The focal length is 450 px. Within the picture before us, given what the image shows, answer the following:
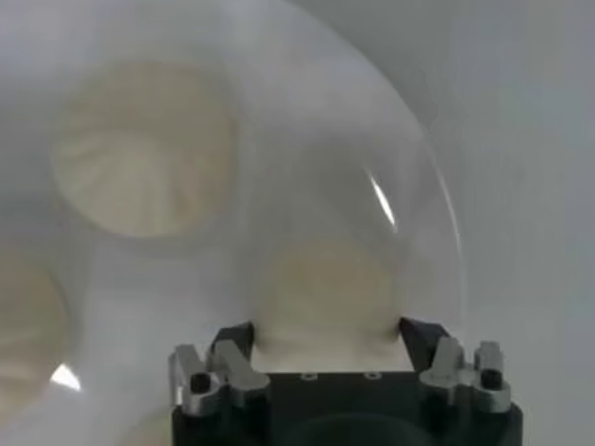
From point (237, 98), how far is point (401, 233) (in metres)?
0.113

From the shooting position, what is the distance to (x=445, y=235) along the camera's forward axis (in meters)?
0.246

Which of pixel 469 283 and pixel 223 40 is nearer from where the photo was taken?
pixel 223 40

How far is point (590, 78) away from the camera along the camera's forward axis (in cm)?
29.2

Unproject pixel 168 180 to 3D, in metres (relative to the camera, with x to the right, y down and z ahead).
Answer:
(-0.063, -0.021, 0.221)

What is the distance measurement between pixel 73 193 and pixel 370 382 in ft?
0.525

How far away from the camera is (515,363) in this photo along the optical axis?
0.282 meters

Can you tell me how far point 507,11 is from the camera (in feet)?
0.902

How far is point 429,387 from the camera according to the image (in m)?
0.152

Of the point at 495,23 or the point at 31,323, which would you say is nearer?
the point at 31,323

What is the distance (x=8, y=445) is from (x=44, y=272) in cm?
8.2

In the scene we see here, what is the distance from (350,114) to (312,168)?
34 mm

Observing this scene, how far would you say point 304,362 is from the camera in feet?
0.741

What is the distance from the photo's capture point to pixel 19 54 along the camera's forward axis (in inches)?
7.73

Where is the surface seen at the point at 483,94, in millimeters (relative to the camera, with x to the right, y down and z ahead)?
(115, -80, 272)

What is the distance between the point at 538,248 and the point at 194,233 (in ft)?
0.713

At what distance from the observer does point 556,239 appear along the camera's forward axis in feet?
0.947

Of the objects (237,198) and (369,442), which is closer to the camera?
(369,442)

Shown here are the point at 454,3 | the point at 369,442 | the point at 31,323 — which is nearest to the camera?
the point at 369,442

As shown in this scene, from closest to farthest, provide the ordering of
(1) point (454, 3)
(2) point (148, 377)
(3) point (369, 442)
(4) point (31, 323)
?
(3) point (369, 442), (4) point (31, 323), (2) point (148, 377), (1) point (454, 3)

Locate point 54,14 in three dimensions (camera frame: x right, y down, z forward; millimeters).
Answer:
(-105, -90, 195)

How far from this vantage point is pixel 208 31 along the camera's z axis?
0.213 m

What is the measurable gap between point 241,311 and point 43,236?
10.6 centimetres
